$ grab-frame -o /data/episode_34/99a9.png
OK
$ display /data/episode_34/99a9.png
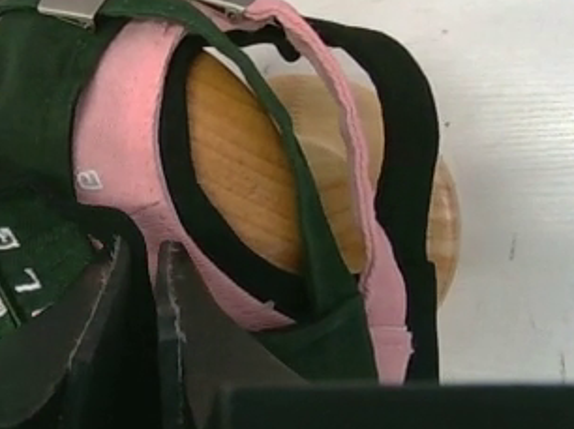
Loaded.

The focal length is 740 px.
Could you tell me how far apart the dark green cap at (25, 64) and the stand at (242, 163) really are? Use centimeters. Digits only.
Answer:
5.8
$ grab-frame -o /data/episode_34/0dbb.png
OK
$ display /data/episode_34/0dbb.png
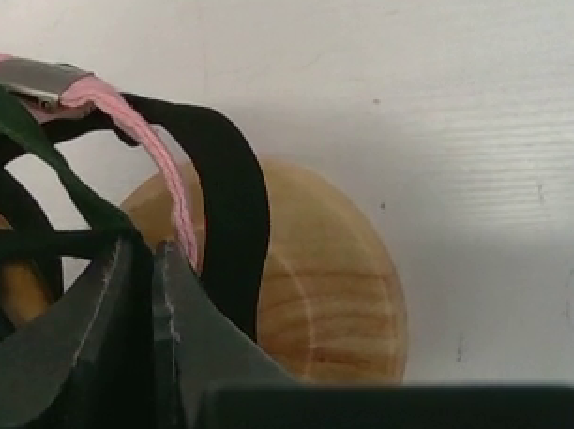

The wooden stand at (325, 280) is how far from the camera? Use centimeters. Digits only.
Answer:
29.1
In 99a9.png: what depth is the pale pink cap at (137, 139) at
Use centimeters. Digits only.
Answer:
15.9
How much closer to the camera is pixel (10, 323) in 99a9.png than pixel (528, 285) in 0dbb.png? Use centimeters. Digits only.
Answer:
21.2
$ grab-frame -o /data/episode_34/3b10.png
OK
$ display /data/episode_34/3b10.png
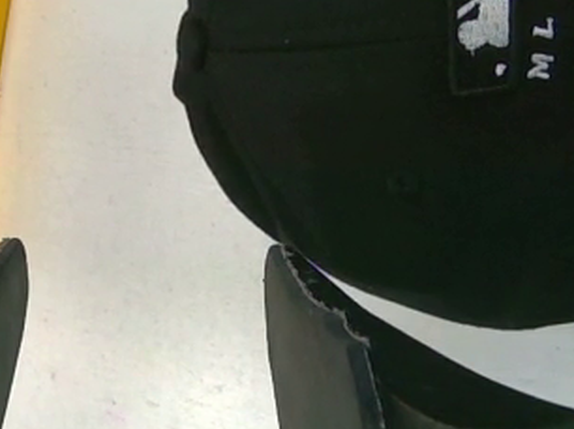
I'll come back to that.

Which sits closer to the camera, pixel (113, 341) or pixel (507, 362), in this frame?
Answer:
pixel (507, 362)
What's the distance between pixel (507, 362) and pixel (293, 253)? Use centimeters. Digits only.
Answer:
30.6
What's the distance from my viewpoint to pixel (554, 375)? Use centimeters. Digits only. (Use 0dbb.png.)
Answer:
30.3
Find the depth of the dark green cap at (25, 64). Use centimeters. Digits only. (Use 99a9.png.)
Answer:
17.0
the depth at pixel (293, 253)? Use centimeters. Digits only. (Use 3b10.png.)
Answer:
13.7
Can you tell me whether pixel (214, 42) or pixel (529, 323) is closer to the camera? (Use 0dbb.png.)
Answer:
pixel (529, 323)
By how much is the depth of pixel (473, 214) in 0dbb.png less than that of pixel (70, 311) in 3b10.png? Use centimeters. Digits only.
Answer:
26.2
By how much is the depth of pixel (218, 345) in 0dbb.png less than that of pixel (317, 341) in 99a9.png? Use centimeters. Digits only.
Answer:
7.3
